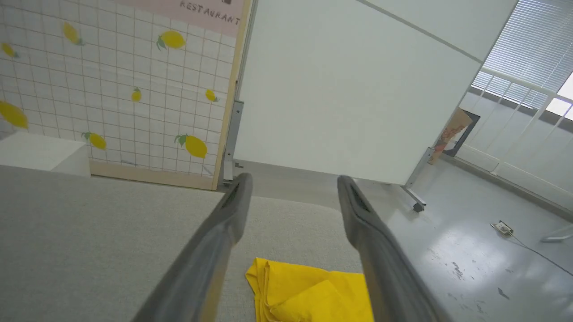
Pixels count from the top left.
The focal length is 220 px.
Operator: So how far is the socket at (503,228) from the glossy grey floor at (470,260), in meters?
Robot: Roughly 0.634m.
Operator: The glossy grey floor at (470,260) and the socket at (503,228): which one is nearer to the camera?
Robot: Going with the glossy grey floor.
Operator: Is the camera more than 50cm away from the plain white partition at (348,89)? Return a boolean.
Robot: True
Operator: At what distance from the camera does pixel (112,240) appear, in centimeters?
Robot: Estimated at 27.0cm.
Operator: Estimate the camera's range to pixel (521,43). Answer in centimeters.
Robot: About 217.0cm from the camera.
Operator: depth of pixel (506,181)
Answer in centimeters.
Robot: Depth: 238.7cm.
